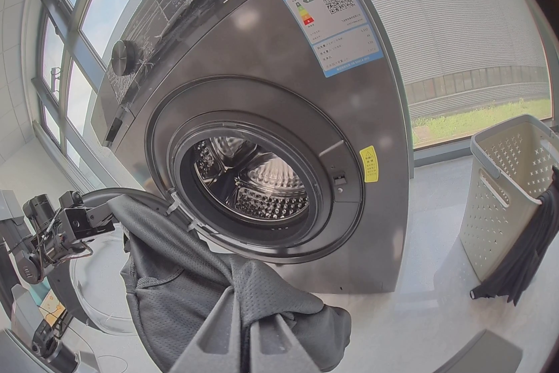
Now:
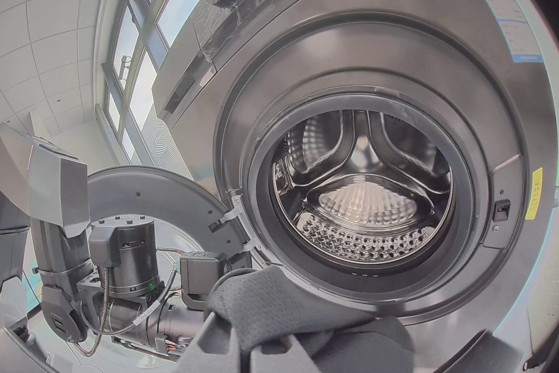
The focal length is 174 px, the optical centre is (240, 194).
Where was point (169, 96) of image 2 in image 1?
[107, 131]
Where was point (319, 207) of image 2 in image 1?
[250, 181]
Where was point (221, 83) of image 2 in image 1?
[140, 123]
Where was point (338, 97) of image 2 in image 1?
[207, 130]
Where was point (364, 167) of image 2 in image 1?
hidden
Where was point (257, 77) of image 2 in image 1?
[160, 119]
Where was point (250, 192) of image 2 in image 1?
[180, 190]
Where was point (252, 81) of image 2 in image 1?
[159, 122]
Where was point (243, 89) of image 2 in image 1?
[155, 126]
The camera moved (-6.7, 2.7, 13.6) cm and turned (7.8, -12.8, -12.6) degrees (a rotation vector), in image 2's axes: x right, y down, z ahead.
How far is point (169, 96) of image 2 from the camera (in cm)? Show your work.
Same point in image 1: (107, 131)
Lens distortion: too large to triangulate
Estimated depth: about 29.0 cm
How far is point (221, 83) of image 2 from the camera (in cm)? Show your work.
Same point in image 1: (140, 123)
Lens distortion: too large to triangulate
Estimated depth: about 21.5 cm
